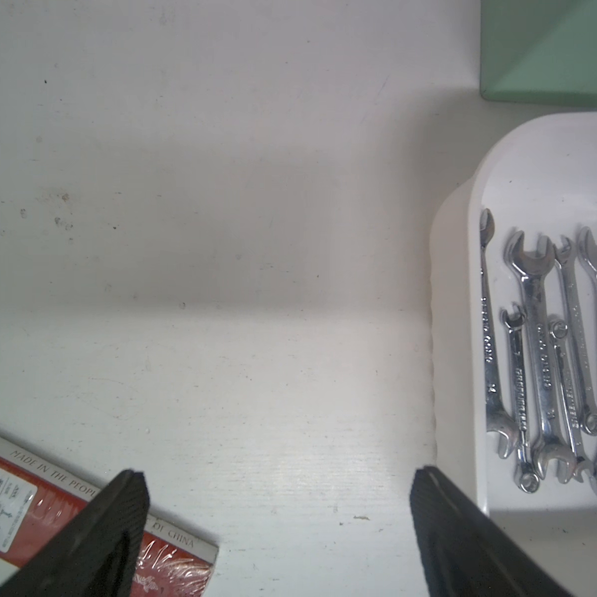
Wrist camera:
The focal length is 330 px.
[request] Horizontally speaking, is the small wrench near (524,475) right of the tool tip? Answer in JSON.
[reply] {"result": true}
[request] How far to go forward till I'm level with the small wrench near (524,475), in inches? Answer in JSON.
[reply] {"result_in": 3.2}
